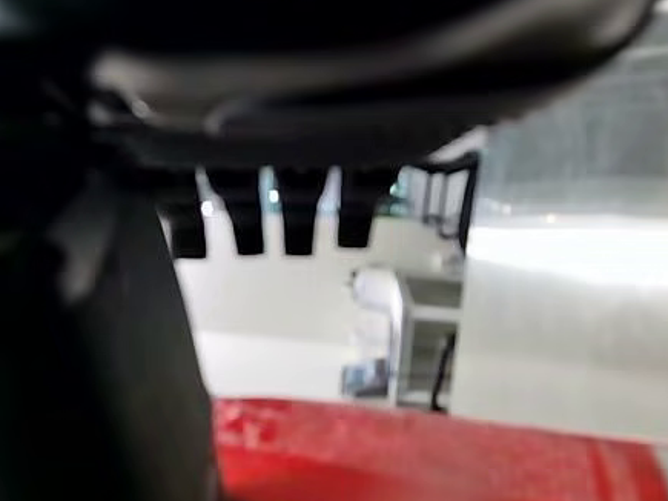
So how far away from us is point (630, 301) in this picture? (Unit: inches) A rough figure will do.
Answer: 12 inches.
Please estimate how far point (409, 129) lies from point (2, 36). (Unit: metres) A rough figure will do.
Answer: 0.05 metres.
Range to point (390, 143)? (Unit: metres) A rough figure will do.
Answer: 0.07 metres.
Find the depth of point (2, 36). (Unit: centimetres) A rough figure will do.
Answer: 5 centimetres.
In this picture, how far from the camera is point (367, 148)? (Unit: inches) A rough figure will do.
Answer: 3 inches.
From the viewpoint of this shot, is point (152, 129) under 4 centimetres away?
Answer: No.
